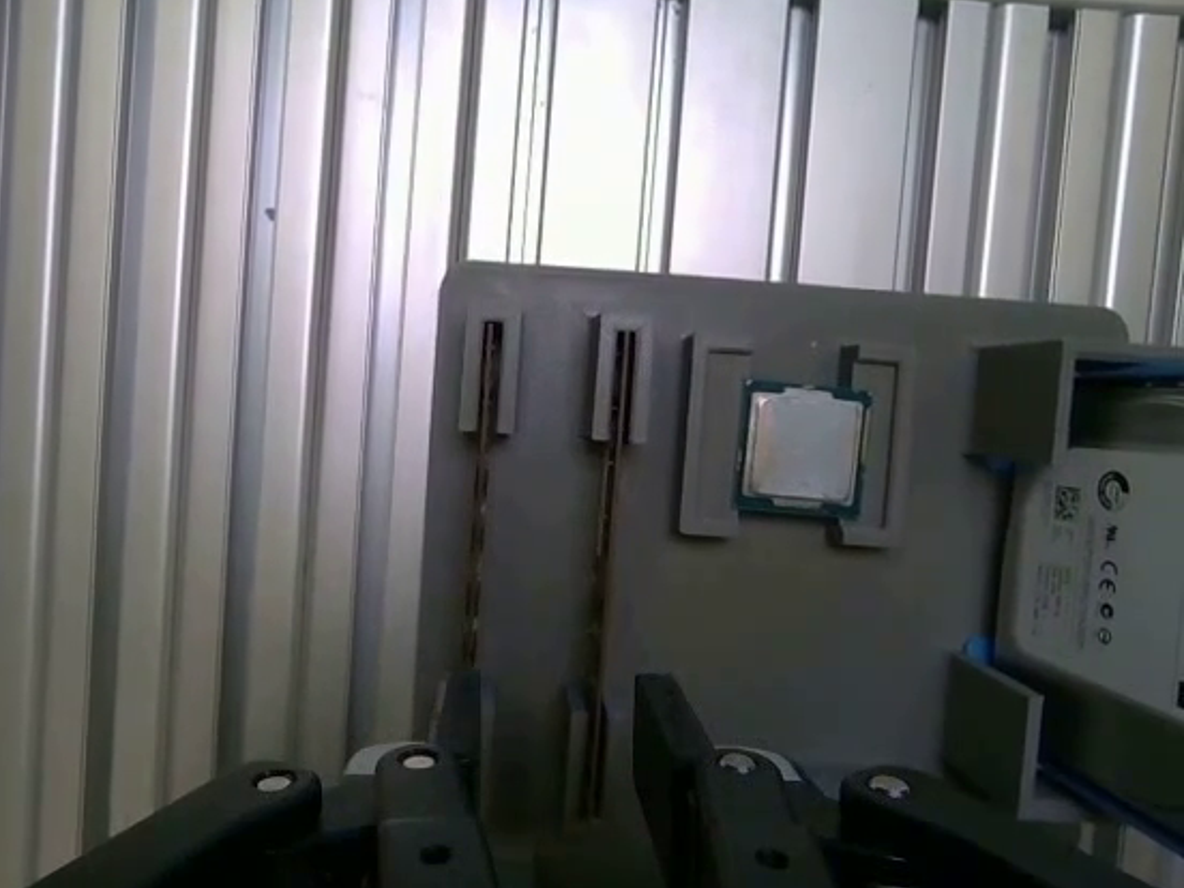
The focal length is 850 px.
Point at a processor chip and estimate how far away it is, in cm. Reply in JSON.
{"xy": [801, 464], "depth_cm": 23.9}
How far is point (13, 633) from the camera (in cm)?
25.9
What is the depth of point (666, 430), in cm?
24.8
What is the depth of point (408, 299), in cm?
25.5
